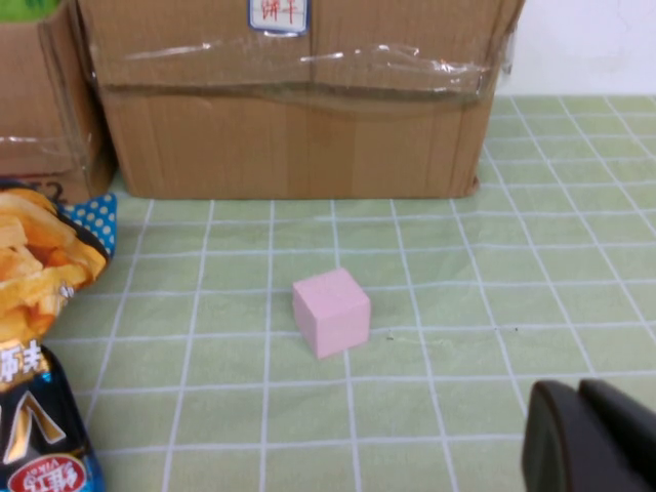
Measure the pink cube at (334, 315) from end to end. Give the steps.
Real size: about 4.8 cm
Edges: (320, 274), (345, 348)
Apparent size = sqrt((345 - 320)^2 + (348 - 274)^2) = 78 px
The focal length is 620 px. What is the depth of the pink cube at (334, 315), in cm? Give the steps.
Distance = focal length * real size / apparent size = 620 * 4.8 / 78 = 38.2 cm
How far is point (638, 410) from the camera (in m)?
0.10
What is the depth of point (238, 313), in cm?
41.3
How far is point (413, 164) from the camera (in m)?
0.49
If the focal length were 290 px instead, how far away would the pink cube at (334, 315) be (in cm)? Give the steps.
Distance = focal length * real size / apparent size = 290 * 4.8 / 78 = 17.8 cm
